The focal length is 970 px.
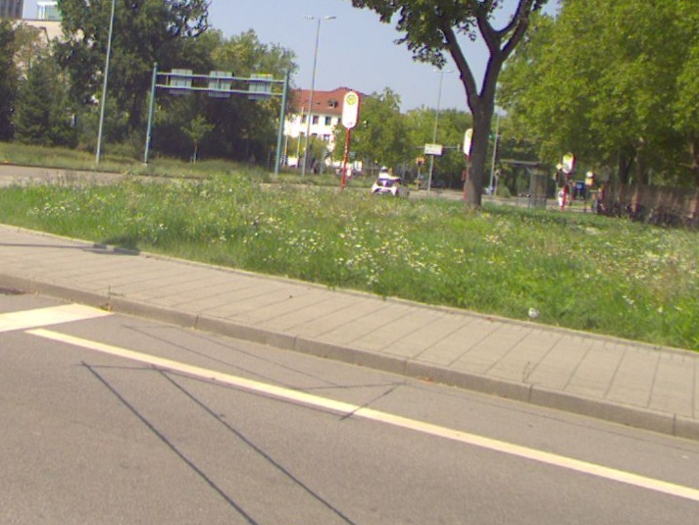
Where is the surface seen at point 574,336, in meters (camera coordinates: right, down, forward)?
(2.26, 0.70, 11.08)

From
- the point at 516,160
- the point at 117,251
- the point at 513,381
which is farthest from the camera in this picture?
the point at 516,160

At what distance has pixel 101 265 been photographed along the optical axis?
11.4m

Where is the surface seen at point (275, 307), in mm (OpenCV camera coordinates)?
(-786, 455, 10334)

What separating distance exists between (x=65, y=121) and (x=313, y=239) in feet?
219

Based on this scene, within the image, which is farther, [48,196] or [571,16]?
[571,16]

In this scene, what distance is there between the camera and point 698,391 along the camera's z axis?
9133 millimetres

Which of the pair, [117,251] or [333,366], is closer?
[333,366]

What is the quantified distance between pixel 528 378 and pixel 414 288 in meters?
3.40

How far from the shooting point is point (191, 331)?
899 centimetres

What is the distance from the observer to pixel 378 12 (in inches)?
1098

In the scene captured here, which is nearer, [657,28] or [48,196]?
[48,196]

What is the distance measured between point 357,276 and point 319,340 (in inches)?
127

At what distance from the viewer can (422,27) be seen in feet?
84.7

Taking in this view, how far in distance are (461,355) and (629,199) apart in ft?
200

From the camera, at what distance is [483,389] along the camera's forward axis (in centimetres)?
848

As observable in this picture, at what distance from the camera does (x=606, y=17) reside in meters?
48.6

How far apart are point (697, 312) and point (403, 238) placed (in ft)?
15.4

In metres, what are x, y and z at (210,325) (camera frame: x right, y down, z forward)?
(-1.32, 0.59, 9.25)

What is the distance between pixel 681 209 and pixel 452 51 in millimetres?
31529

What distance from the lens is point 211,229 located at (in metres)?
14.3

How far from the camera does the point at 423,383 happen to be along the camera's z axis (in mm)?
8384

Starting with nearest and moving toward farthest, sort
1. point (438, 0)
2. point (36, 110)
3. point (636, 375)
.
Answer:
1. point (636, 375)
2. point (438, 0)
3. point (36, 110)
